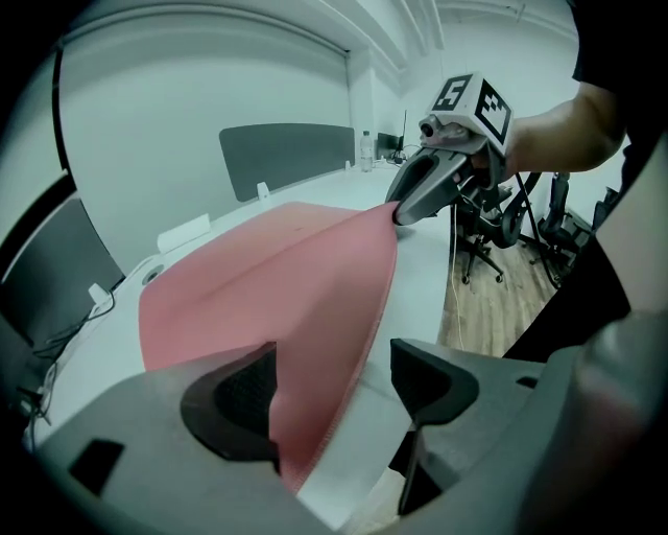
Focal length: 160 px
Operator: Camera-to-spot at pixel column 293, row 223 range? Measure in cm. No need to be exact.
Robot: 32
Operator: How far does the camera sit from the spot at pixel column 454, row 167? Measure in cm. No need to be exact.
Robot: 12
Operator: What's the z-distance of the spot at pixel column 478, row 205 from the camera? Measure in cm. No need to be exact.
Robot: 16
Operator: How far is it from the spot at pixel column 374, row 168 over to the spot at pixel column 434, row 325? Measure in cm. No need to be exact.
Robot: 102
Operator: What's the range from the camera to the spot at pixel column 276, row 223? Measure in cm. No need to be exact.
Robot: 33
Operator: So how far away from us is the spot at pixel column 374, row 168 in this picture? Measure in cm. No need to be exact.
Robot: 89
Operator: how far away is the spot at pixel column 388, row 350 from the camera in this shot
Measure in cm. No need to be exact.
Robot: 12
